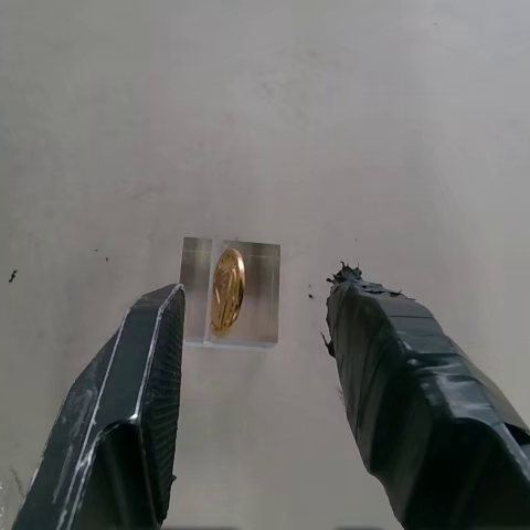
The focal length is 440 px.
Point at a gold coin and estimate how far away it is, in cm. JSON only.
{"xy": [229, 276], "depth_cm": 13.3}
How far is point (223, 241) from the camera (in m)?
0.141
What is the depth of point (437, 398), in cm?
6.1
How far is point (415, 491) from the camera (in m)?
0.066
